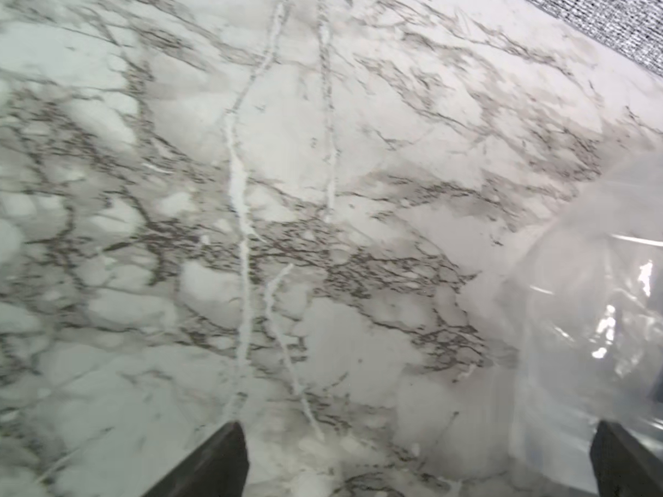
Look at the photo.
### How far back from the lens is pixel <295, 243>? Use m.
0.189m

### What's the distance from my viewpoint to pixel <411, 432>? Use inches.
6.6in

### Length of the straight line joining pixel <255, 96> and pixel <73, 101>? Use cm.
7.9cm

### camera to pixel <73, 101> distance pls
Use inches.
7.9in

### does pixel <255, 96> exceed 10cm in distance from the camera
Yes

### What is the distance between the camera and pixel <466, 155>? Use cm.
22.0cm

